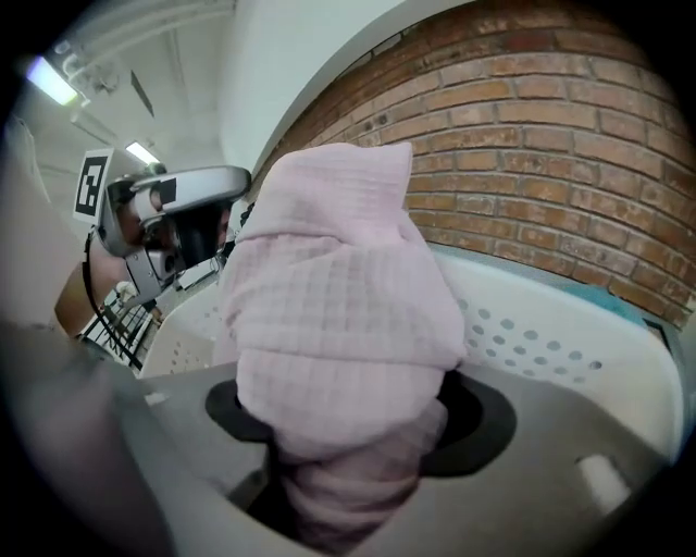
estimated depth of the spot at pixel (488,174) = 0.306 m
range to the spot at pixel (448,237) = 0.497 m
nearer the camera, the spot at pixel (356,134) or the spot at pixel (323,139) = The spot at pixel (356,134)
